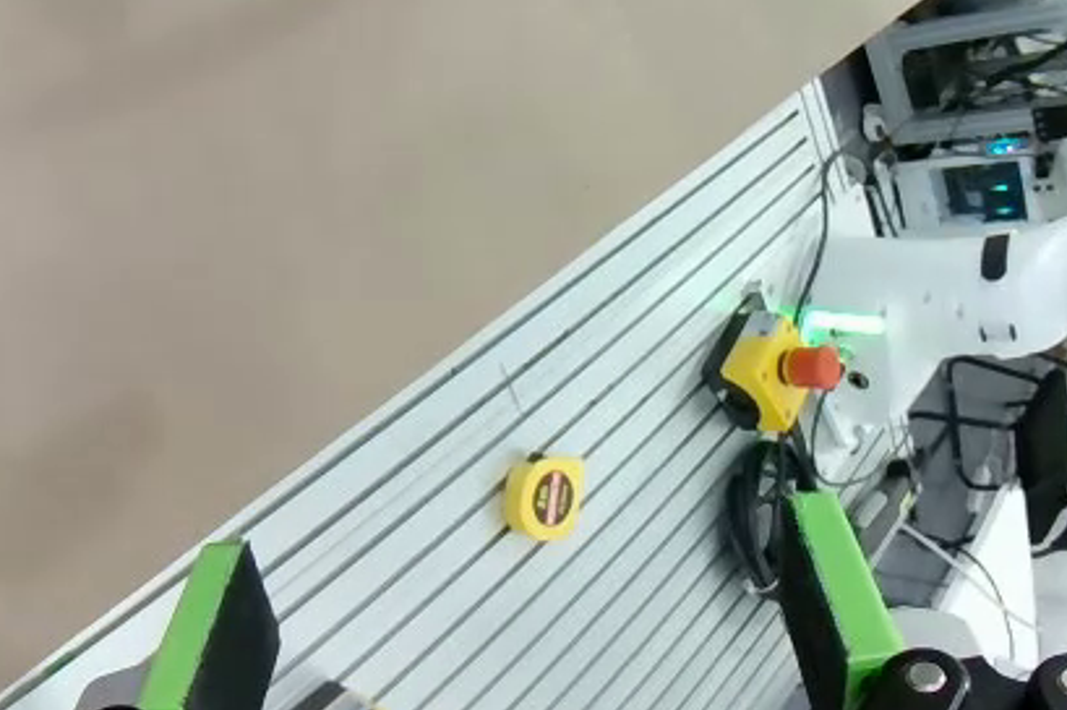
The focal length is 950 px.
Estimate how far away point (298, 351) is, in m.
0.387
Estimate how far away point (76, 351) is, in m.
0.321
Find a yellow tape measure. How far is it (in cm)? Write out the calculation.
Location: (546, 497)
Edges: (542, 455), (542, 541)
Span in the image = 541 − 455 = 86 px
Real span ≈ 6.1 cm
Depth = focal length × real span / span in the image = 950 × 6.1 / 86 = 67.4 cm
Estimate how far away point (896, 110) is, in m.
2.544
